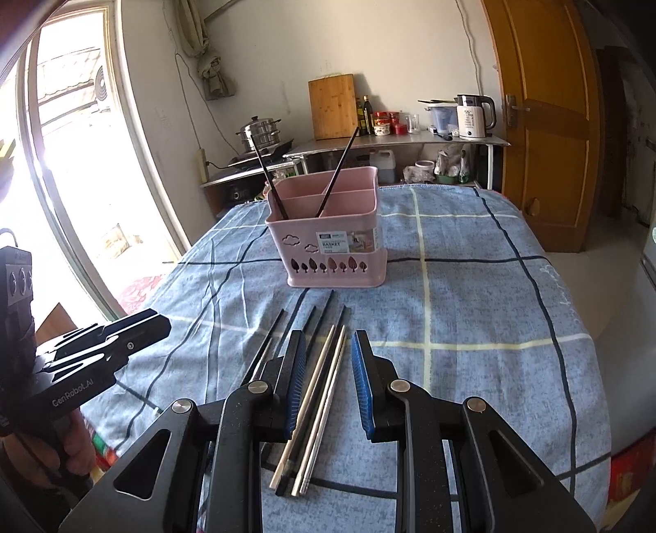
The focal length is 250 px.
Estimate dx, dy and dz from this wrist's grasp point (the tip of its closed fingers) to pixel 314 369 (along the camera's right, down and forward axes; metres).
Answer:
(-0.014, 0.064, 0.130)

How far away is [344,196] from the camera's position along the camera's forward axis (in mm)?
320

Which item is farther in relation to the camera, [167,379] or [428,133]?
[428,133]

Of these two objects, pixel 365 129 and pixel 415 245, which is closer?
pixel 415 245

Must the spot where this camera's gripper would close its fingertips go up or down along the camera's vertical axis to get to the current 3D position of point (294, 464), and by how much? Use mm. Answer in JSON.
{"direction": "down", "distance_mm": 132}

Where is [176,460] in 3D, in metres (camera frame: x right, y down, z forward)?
(-0.039, 0.048, 0.043)

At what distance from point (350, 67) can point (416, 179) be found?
86.9 centimetres

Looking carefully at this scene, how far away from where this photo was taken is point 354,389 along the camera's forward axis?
23.1cm

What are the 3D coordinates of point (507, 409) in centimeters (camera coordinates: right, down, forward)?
(16.8, 12.4, 16.4)

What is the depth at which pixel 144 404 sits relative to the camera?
24.0 cm

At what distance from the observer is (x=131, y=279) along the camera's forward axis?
219.7 centimetres

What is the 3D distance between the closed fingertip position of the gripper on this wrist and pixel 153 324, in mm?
130

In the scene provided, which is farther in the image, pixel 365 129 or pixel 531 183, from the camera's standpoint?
pixel 365 129

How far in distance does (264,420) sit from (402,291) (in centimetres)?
27.7

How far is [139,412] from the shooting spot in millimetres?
232

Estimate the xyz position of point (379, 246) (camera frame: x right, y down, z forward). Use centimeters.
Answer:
(6.8, -3.8, 31.8)

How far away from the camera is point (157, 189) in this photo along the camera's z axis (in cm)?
122.2

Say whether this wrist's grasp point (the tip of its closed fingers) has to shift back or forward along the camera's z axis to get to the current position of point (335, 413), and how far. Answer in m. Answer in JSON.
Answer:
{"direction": "forward", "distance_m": 0.085}

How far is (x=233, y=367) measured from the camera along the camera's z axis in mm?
279

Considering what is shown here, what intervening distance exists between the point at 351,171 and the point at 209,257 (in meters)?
0.36

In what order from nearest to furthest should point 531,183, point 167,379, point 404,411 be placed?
1. point 404,411
2. point 167,379
3. point 531,183

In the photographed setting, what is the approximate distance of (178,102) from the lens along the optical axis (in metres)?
1.13

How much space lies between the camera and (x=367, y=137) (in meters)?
1.32

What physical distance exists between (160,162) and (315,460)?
1603 mm

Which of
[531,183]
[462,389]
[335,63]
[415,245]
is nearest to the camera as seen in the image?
[462,389]

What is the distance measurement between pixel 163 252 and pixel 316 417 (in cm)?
232.0

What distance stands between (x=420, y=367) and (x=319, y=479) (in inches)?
5.71
